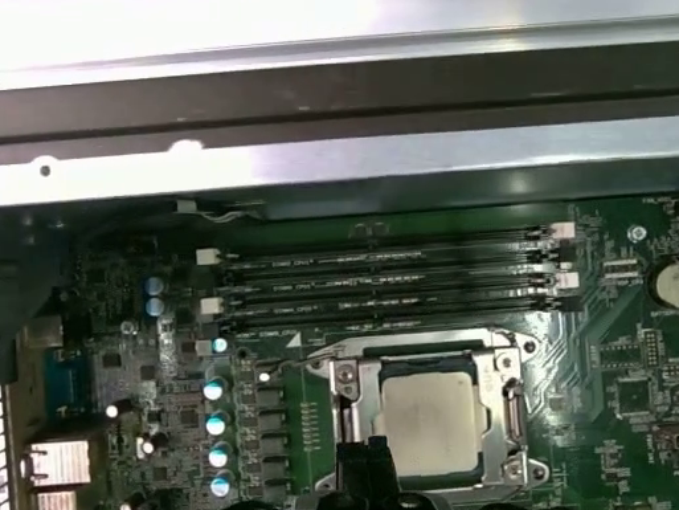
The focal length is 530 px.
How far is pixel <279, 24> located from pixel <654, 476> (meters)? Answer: About 0.273 meters
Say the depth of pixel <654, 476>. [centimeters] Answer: About 23.1 centimeters
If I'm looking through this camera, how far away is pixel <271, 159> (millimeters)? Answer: About 84 millimeters
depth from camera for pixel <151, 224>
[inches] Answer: About 8.5 inches
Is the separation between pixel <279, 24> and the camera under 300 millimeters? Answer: Yes
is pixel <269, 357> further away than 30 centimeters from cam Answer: No
